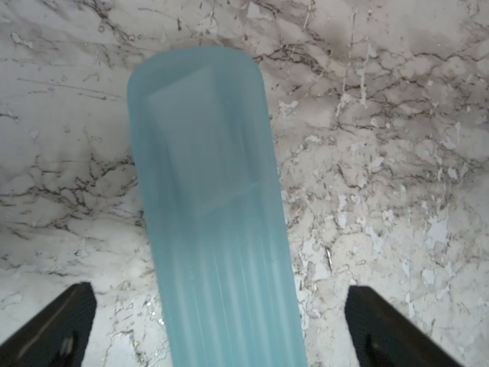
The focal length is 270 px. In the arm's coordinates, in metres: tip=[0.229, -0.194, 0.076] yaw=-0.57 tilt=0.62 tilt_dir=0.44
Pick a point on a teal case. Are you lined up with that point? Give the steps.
Teal case: pixel (200, 129)
Going straight down, the gripper lands at: (180, 244)
Gap right in the image: about 0.011 m
Gap up in the image: about 0.061 m
Image right, in the arm's axes = (cos(yaw), sin(yaw)) = (cos(-0.57), sin(-0.57)) = (0.842, -0.540)
Image up, in the arm's axes = (-sin(yaw), cos(yaw)) = (0.540, 0.842)
Move = gap right * image right + gap up * image up = 0.011 * (0.842, -0.540) + 0.061 * (0.540, 0.842) = (0.042, 0.045) m
New position = tip + move = (0.229, -0.194) + (0.042, 0.045) = (0.271, -0.149) m
Length of the move = sqrt(0.042^2 + 0.045^2) = 0.062 m
Lined up (within 0.02 m)? 0.062 >= 0.02, so no
